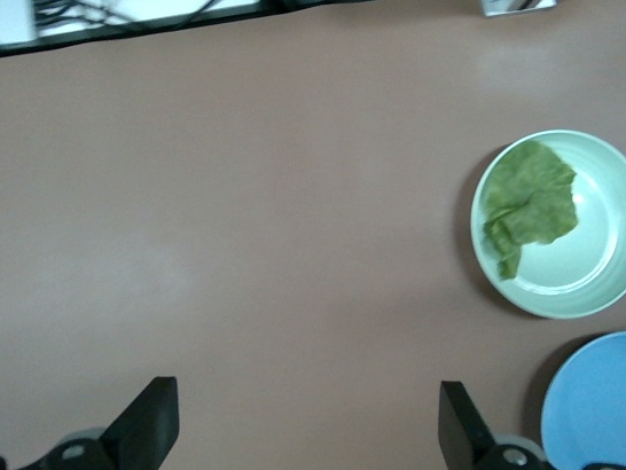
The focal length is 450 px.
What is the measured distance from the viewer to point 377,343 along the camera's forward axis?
470 millimetres

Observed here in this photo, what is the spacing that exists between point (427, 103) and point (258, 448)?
1.347 feet

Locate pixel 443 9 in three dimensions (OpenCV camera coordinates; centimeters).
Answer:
(14.6, -25.2, 48.7)

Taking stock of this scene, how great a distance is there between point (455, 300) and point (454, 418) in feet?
1.198

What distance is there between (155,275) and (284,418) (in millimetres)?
202

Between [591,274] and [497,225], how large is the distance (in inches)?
4.89

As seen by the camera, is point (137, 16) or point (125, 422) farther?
point (137, 16)

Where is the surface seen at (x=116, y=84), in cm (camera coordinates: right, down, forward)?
(-20.9, -16.1, 48.2)

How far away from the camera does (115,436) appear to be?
11.8 cm

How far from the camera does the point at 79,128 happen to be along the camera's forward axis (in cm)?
48.0

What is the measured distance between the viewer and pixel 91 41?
1.613ft

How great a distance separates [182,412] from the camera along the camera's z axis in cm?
46.6

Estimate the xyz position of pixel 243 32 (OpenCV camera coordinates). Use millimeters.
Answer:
(-75, -220, 485)

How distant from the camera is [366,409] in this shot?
0.467m

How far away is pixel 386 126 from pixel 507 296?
220mm

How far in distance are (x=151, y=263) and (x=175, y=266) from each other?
2.5 centimetres

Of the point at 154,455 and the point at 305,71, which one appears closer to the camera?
the point at 154,455

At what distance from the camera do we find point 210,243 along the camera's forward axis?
474 mm

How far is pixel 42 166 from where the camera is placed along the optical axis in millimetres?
478

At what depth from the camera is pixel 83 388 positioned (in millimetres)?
467
